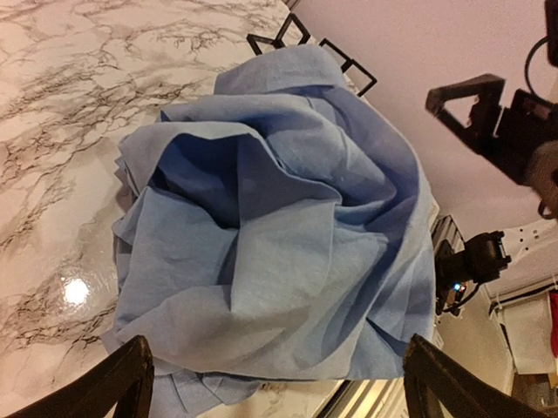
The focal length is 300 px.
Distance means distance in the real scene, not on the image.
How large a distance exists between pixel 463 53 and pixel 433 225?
403 millimetres

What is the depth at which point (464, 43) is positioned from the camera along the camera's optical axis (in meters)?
0.507

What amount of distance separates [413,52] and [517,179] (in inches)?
22.35

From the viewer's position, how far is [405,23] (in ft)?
1.883

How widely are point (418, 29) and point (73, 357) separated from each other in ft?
2.693

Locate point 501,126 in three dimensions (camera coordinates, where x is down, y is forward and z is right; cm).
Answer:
(-6.3, 18.7, 18.2)

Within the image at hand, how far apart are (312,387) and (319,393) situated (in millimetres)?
11

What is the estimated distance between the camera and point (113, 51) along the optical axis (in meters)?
0.311

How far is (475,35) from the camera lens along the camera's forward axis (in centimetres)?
48.2

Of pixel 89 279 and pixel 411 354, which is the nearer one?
pixel 411 354

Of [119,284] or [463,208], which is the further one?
[463,208]

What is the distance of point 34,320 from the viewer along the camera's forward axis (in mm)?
164

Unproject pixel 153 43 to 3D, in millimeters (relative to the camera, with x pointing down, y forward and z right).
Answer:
(-230, 354, -174)

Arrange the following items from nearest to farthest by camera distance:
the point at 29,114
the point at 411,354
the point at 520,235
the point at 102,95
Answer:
the point at 411,354 < the point at 29,114 < the point at 102,95 < the point at 520,235

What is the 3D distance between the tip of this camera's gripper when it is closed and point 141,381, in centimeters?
4.8

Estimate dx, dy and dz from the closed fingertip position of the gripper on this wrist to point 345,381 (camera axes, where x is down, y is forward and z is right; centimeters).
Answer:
(15.5, 20.7, 8.1)

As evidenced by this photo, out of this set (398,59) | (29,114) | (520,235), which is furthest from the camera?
(398,59)

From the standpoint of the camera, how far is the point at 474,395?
0.173ft

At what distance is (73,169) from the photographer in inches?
9.13

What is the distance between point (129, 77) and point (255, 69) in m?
0.187

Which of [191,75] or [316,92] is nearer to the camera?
[316,92]

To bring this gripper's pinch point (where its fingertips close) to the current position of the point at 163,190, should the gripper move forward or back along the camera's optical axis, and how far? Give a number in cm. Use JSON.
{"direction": "forward", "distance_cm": 9.9}

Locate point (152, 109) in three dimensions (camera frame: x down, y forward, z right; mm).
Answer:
(-110, 310, -142)

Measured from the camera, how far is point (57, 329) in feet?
0.564

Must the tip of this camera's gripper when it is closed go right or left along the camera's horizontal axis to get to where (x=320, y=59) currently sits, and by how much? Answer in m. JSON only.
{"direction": "right", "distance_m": 0.033}

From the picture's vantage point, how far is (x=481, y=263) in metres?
0.434

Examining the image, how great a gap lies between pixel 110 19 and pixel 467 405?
513 mm
